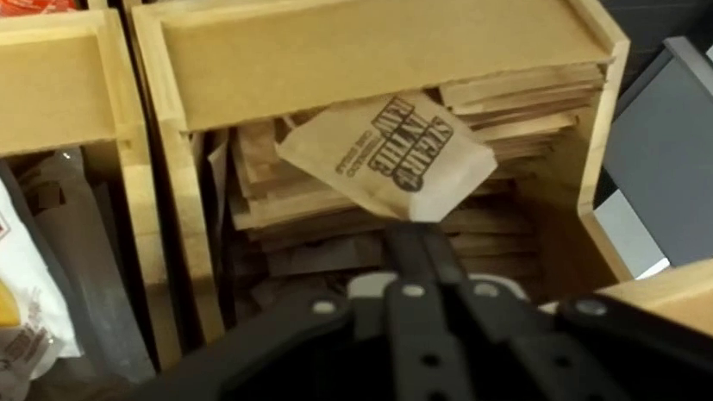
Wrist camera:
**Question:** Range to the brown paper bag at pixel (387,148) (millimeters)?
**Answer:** Its depth is about 191 millimeters.

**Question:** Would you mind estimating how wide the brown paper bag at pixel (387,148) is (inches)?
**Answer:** I'd put it at 2.0 inches.

